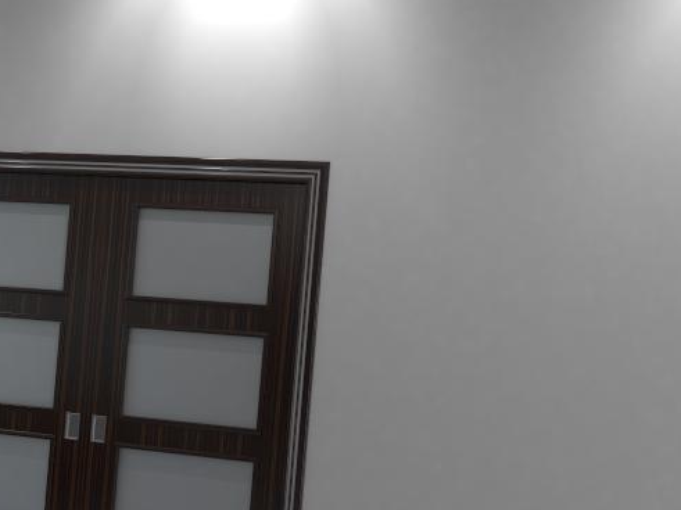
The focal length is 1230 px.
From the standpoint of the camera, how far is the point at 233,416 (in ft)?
14.5

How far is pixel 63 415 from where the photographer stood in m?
4.60

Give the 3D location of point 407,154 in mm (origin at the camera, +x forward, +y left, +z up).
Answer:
(4312, -229, 347)

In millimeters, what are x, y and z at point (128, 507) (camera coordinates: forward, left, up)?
(4507, 791, -942)

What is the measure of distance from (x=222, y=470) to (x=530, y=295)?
1275mm

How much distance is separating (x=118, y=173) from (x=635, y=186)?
1.87 m

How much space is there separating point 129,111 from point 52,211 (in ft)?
1.63

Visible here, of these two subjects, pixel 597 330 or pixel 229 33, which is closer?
pixel 597 330

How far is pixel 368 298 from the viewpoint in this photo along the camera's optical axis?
4301mm

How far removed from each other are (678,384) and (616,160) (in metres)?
0.76

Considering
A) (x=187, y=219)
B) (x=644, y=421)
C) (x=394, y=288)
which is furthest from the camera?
(x=187, y=219)

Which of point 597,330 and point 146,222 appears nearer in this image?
point 597,330

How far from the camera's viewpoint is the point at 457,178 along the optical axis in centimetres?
425

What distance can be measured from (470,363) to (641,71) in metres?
1.11

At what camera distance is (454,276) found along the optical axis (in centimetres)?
422

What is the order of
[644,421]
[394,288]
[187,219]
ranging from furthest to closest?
[187,219]
[394,288]
[644,421]

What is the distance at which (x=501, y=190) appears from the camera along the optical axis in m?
4.21

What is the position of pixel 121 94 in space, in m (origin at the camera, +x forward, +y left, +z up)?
(4.64, 0.82, 0.60)

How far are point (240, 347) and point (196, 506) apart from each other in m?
0.61

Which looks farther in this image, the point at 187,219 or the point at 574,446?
the point at 187,219

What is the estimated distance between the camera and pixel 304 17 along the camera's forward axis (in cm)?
447

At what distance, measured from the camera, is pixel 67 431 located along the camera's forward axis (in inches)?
181

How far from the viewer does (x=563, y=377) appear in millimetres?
4094
